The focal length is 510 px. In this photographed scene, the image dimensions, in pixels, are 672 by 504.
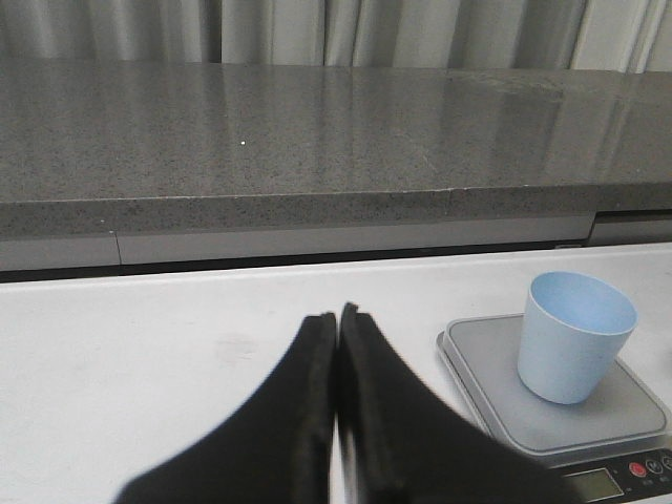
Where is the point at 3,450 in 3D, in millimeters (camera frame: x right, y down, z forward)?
(-244, 163, 379)

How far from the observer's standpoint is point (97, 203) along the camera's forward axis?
52.3 centimetres

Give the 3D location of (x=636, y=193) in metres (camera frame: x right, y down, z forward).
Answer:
(0.378, -0.044, 0.655)

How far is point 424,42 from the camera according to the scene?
3.850 ft

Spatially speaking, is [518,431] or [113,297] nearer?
[518,431]

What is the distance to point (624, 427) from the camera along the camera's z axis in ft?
1.267

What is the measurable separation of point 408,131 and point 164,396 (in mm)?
505

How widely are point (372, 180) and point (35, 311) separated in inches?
14.88

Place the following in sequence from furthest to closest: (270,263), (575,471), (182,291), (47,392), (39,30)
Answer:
(39,30) → (270,263) → (182,291) → (47,392) → (575,471)

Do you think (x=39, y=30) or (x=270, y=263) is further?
(x=39, y=30)

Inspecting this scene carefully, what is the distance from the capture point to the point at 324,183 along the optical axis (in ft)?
1.936

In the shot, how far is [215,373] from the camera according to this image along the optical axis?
0.457 metres

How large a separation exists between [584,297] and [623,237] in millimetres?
367

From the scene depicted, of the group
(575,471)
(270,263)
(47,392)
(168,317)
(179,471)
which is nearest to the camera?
(179,471)

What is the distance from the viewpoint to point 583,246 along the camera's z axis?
27.64 inches

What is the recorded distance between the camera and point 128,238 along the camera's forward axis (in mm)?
553

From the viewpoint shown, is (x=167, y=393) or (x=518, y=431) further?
(x=167, y=393)

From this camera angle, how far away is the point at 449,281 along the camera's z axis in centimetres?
60.2

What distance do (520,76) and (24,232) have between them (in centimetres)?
101.0

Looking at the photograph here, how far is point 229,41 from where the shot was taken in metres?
1.065

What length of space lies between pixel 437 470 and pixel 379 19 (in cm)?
116.2

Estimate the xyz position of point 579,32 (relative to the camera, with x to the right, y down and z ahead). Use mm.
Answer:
(560, -455, 1202)

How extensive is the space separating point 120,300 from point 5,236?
0.422 feet
